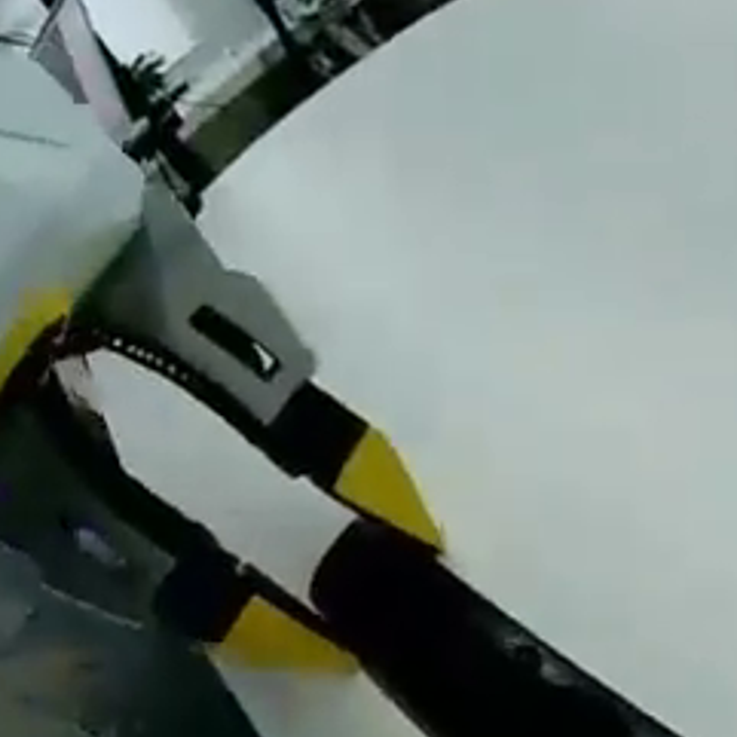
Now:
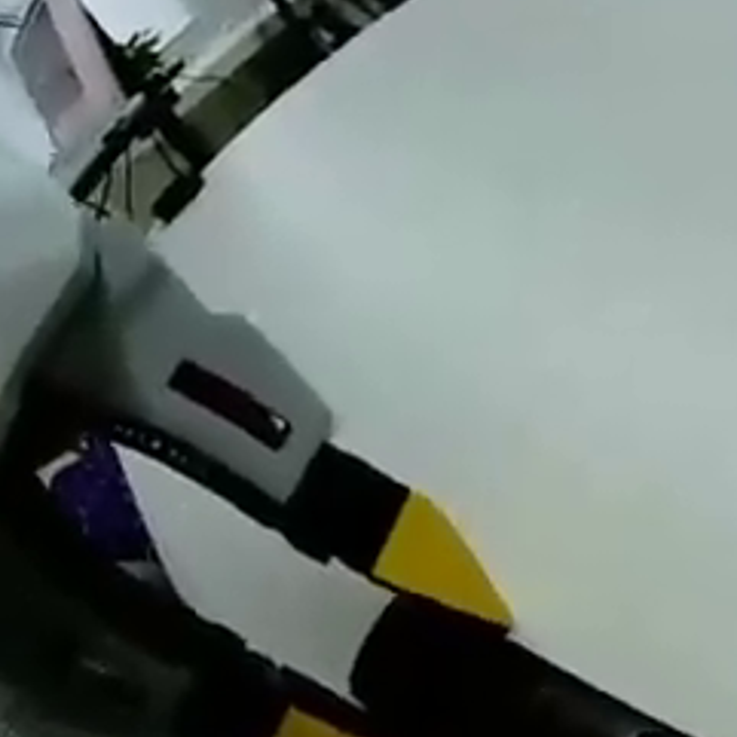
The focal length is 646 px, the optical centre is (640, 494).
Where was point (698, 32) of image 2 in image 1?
[654, 57]
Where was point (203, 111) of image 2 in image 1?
[203, 136]
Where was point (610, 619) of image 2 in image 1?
[528, 530]
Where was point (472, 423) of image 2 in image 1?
[430, 383]
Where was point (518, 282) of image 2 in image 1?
[477, 271]
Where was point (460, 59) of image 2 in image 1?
[445, 84]
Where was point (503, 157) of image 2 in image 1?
[474, 169]
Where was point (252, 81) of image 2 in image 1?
[253, 105]
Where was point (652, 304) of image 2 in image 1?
[586, 282]
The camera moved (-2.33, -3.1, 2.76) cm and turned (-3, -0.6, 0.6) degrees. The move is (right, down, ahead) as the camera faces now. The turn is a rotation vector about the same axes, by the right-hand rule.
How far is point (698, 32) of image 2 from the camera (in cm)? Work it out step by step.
Same point in image 1: (654, 57)
Lens distortion: too large to triangulate
Depth by eye ≈ 29.7 cm
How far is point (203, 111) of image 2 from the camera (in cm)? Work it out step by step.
Same point in image 1: (203, 136)
Lens distortion: too large to triangulate
Depth by eye ≈ 128.8 cm
